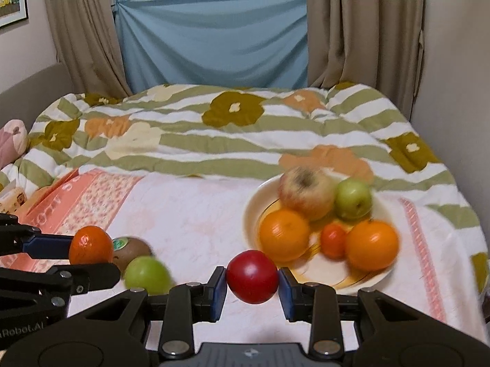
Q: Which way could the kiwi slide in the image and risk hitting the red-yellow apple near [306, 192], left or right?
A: right
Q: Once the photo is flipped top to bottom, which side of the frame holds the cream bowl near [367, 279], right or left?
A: right
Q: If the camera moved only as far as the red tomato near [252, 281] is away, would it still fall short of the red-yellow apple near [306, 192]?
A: yes
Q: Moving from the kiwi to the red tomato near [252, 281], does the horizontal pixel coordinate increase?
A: yes
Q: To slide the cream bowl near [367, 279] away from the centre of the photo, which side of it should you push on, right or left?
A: left
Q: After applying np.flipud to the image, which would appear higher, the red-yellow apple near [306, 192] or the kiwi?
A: the kiwi
